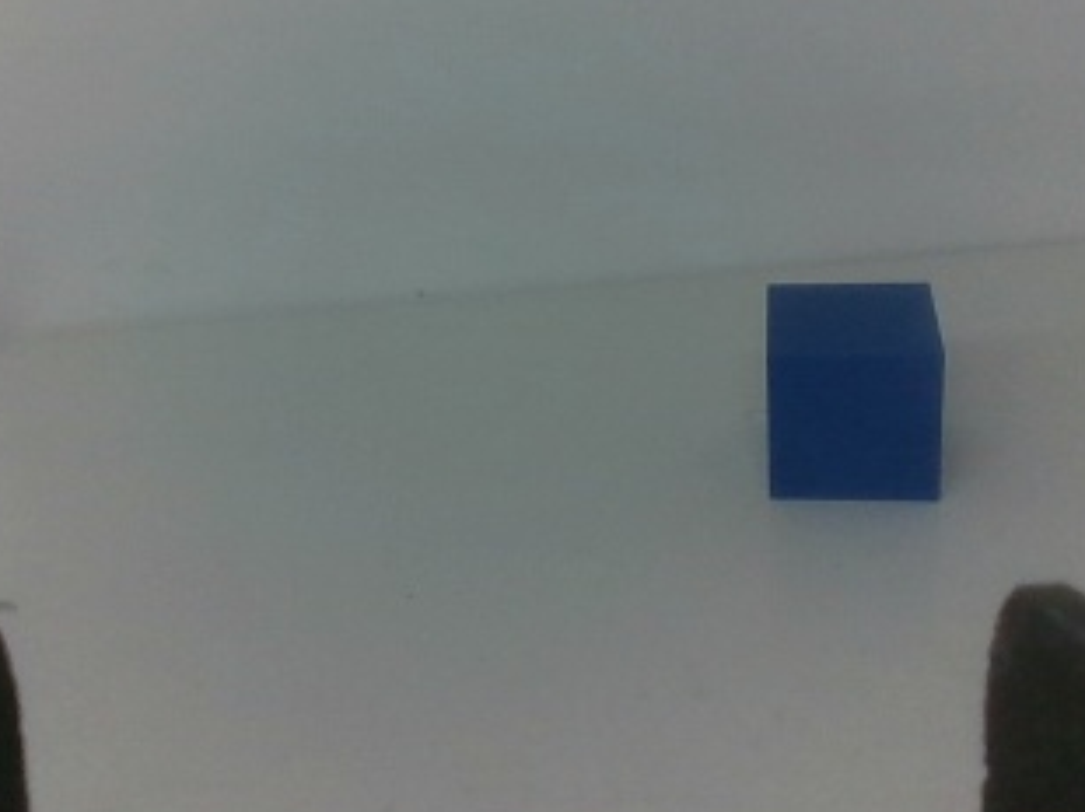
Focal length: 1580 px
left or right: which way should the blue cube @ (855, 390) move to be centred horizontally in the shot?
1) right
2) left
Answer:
2) left
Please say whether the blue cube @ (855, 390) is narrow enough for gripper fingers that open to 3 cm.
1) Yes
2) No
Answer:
2) No
